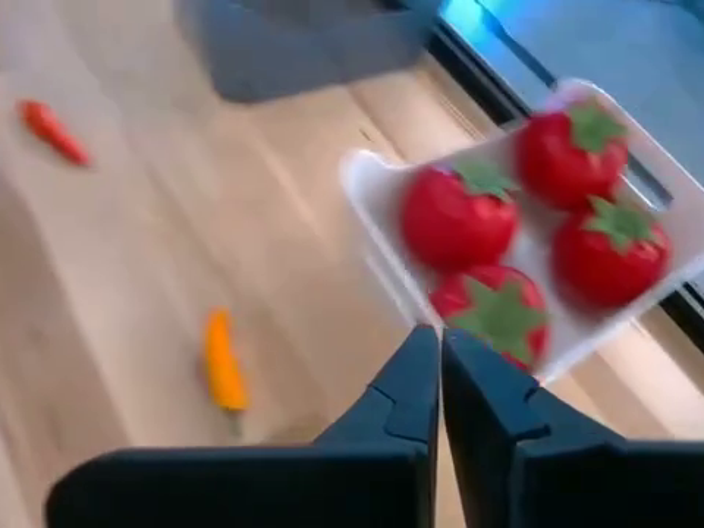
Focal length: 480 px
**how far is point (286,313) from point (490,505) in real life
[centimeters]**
about 21.5 centimetres

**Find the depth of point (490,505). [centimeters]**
about 6.9 centimetres

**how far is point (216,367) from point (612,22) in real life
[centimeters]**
about 266.1 centimetres

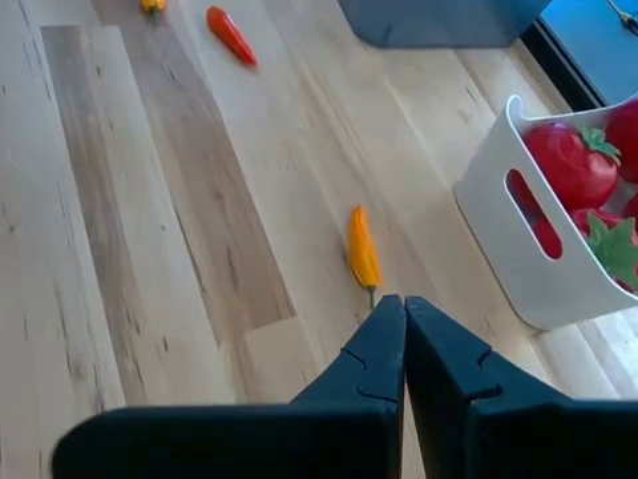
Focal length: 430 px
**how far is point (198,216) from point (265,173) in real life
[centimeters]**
about 5.0 centimetres

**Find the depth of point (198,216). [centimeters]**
about 25.5 centimetres

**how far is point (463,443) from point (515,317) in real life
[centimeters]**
about 23.4 centimetres

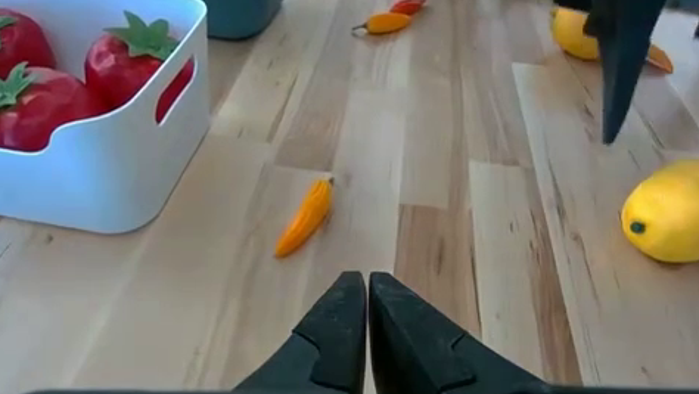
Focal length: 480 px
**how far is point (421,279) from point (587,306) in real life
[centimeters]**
about 8.5 centimetres

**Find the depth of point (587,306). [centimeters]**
about 24.7 centimetres

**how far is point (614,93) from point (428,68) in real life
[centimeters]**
about 17.7 centimetres

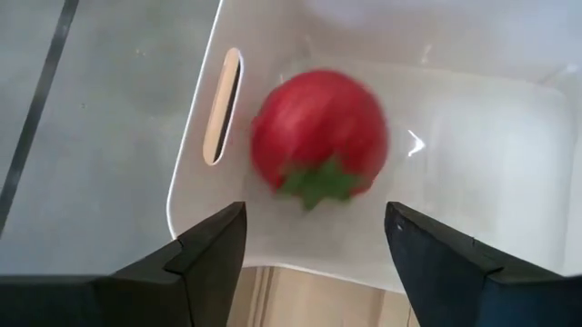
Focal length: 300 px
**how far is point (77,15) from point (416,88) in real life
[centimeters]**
about 27.0 centimetres

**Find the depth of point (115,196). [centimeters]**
about 21.2 centimetres

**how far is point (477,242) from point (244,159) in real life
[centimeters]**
about 11.1 centimetres

